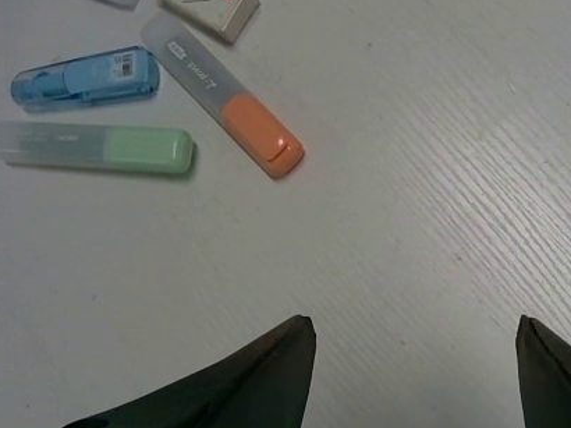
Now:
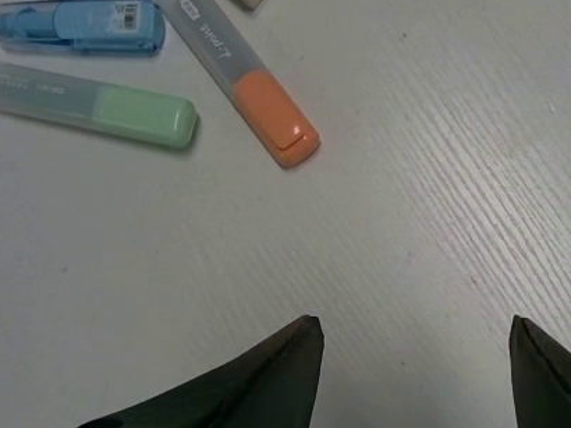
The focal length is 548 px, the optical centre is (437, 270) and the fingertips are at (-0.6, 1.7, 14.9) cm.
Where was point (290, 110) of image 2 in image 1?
[273, 125]
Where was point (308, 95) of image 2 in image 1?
[288, 110]
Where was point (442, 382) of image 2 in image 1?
[441, 357]
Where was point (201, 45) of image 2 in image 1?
[190, 80]
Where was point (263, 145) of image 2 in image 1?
[254, 160]
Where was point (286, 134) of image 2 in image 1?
[271, 147]
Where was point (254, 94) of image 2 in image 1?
[239, 115]
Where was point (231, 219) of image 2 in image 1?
[233, 231]
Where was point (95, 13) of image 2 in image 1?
[98, 67]
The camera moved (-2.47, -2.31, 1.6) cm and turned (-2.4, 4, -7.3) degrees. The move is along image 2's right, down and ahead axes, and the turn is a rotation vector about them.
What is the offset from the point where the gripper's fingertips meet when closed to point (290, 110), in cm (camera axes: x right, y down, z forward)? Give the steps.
Match in image 1: (273, 125)
Lens distortion: small
Corrected for the turn = (273, 125) rotated by (2.4, -4, 7.3) degrees = (250, 74)
Parallax in x = 250 - 290 = -40 px
Pixels from centre = 250 - 437 = -187 px
Depth = (focal length * move right - pixels from centre * move ahead) / parallax = (548 * (-2.47) - (-187) * 1.6) / (-40) = (-1353.56 - (-299.2)) / (-40) = -1054.36 / (-40) = 26.4 cm
Right of the camera = (x - centre x) * depth / focal length = (290 - 437) * 26.4 / 548 = -7.1 cm
Down from the camera = (y - centre y) * depth / focal length = (110 - 270) * 26.4 / 548 = -7.7 cm
From the fingertips = (right, down, depth) - fingertips = (-7.1, -7.7, 26.4) - (-0.6, 1.7, 14.9) = (-6.5, -9.4, 11.5) cm
Would the fingertips close on that exact spot? no
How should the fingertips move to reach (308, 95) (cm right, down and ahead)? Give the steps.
Match in image 1: (288, 110)
Lens distortion: small
Corrected for the turn = (288, 110) rotated by (2.4, -4, 7.3) degrees = (268, 60)
Parallax in x = 268 - 308 = -40 px
Pixels from centre = 268 - 437 = -169 px
Depth = (focal length * move right - pixels from centre * move ahead) / parallax = (548 * (-2.47) - (-169) * 1.6) / (-40) = (-1353.56 - (-270.4)) / (-40) = -1083.16 / (-40) = 27.1 cm
Right of the camera = (x - centre x) * depth / focal length = (308 - 437) * 27.1 / 548 = -6.4 cm
Down from the camera = (y - centre y) * depth / focal length = (95 - 270) * 27.1 / 548 = -8.7 cm
From the fingertips = (right, down, depth) - fingertips = (-6.4, -8.7, 27.1) - (-0.6, 1.7, 14.9) = (-5.8, -10.4, 12.2) cm
Would the fingertips close on that exact spot? no
